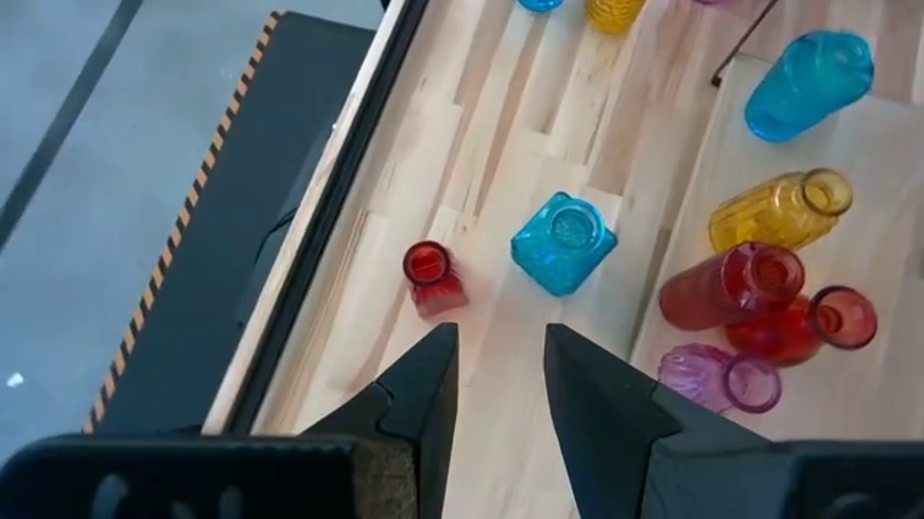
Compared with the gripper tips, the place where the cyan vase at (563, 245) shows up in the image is higher.
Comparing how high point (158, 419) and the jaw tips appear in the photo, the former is lower.
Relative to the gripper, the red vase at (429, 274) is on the left.
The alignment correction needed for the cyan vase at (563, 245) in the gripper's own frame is 6.4 cm to the right and 5.3 cm down.
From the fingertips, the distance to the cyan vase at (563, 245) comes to 25.7 cm.
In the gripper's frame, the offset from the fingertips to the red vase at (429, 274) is 3.9 cm to the left, 7.7 cm down and 24.3 cm forward.
